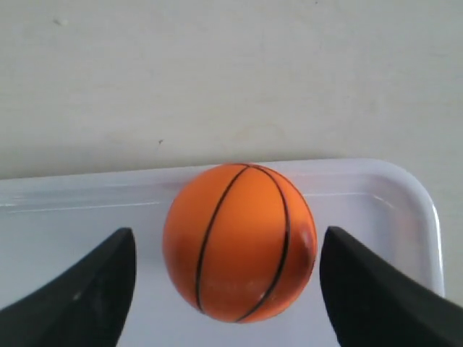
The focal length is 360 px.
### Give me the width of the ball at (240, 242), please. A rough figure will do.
Roughly 0.05 m

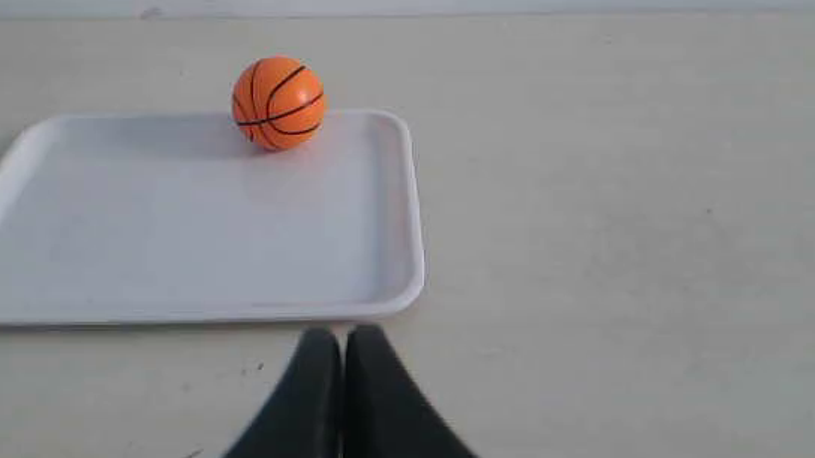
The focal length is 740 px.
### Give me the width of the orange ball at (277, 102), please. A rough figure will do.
Roughly 0.06 m

